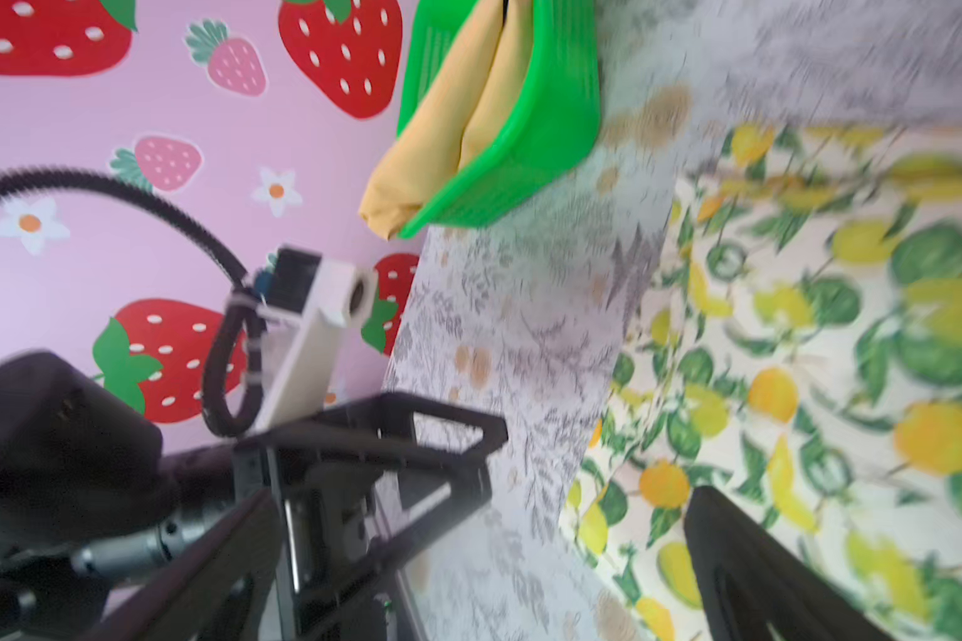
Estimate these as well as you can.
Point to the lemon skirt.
(x=868, y=362)
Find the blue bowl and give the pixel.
Not in frame
